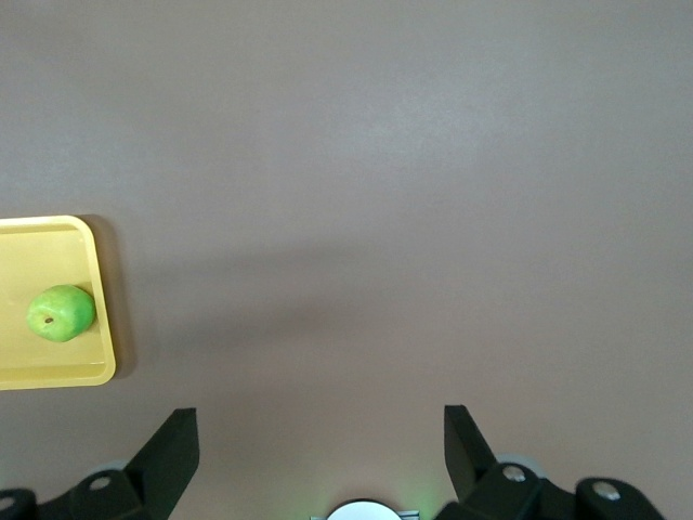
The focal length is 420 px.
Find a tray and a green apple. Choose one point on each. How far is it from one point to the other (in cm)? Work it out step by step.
Tray: at (47, 251), depth ≈ 63.1 cm
Green apple: at (61, 313), depth ≈ 58.1 cm
Difference in the image plane ≈ 10.4 cm
Depth difference = 63.1 − 58.1 = 5.0 cm
Total distance = √(difference in the image plane² + depth difference²) = √(10.4² + 5.0²) = 11.5 cm
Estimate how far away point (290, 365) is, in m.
0.662
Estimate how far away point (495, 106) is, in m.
0.581
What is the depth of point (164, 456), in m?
0.121
